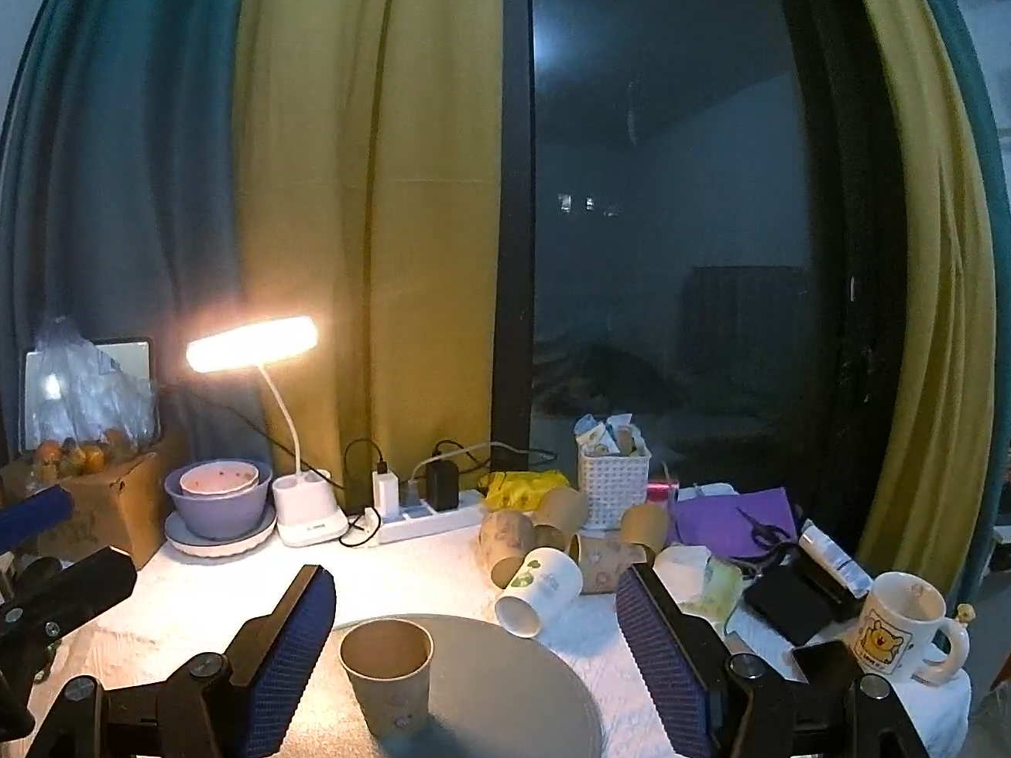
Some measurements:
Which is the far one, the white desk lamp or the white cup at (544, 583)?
the white desk lamp
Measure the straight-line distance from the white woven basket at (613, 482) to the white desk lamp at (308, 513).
44.5cm
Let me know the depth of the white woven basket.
65.9cm
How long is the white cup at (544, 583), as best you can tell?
10.1cm
